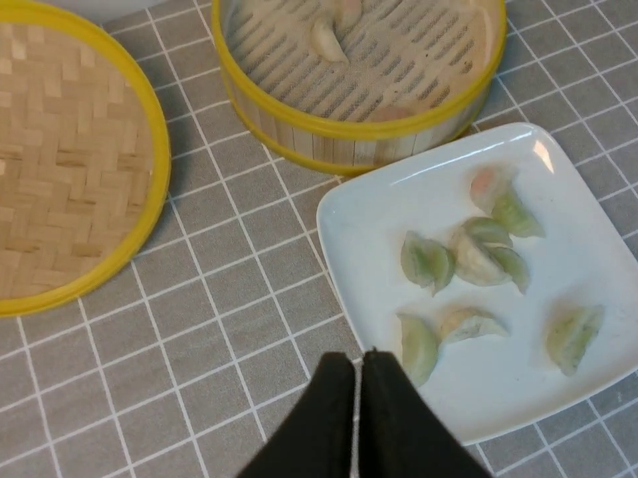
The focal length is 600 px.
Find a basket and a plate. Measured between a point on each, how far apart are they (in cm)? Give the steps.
Basket: at (345, 148), depth: about 49.6 cm
Plate: at (495, 387), depth: about 45.7 cm
Difference across the image: about 22.1 cm
Depth difference = 49.6 - 45.7 = 3.9 cm
Total distance = sqrt(difference across the image^2 + depth difference^2) = sqrt(22.1^2 + 3.9^2) = 22.4 cm
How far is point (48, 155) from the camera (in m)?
0.507
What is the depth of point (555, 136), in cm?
56.3
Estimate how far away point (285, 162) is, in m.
0.540
